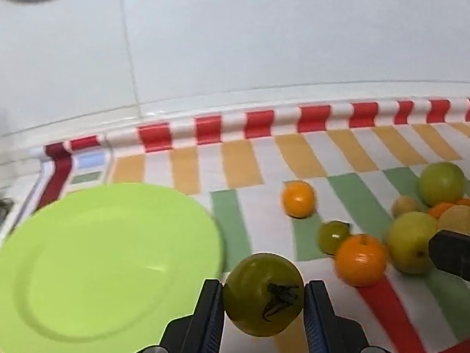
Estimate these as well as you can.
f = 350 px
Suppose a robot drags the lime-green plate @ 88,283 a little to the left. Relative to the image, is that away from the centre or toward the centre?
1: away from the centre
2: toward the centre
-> 1
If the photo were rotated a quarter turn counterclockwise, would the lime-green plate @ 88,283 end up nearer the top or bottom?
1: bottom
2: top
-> 1
